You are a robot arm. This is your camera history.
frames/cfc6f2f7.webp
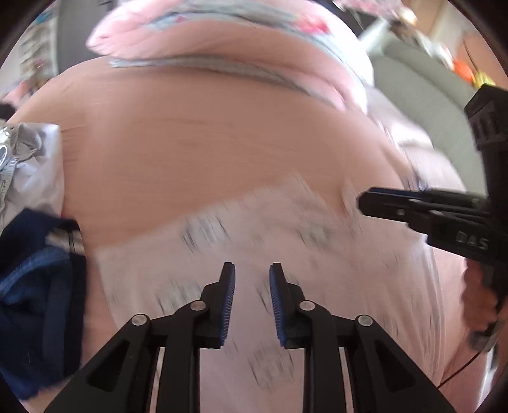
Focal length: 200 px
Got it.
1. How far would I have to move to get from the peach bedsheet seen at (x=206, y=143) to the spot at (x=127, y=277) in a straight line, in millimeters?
About 203 millimetres
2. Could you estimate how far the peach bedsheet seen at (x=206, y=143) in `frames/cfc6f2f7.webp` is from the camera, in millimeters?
About 262 millimetres
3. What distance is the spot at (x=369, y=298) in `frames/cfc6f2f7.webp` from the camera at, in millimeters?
About 192 millimetres
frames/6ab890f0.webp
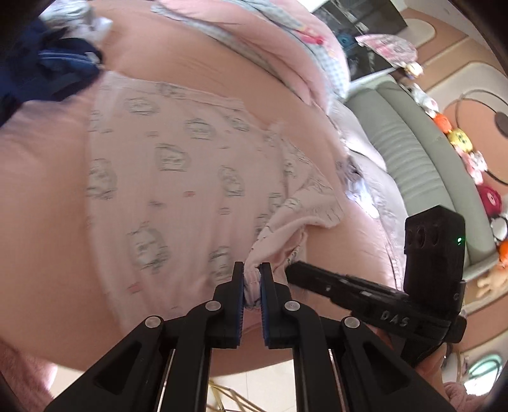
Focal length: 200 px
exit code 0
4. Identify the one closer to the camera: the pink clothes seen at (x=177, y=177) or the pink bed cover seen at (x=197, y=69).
The pink clothes
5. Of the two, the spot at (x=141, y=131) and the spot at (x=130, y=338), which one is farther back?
The spot at (x=141, y=131)
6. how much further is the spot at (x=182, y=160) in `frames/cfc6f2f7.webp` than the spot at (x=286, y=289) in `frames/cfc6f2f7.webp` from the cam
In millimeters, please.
About 143 millimetres
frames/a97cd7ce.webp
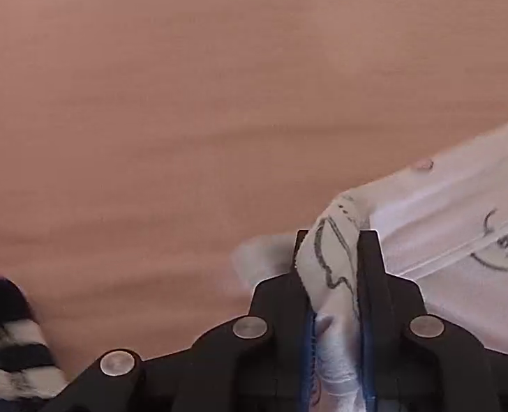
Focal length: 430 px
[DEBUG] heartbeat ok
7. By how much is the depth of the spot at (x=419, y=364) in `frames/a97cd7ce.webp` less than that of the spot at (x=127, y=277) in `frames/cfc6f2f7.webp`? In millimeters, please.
73 millimetres
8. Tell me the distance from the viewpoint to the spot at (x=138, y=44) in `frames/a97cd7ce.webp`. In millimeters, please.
About 137 millimetres
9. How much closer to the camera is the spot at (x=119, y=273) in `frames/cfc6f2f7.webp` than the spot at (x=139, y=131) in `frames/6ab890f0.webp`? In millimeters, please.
38 millimetres
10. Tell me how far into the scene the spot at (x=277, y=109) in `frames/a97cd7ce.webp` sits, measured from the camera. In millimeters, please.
About 124 millimetres
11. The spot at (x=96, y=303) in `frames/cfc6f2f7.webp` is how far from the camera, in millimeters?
About 123 millimetres
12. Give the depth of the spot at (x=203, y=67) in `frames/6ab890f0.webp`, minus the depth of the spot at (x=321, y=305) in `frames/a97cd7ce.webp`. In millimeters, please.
237 millimetres
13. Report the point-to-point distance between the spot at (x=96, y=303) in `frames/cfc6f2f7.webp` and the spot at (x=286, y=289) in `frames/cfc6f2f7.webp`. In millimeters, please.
About 167 millimetres
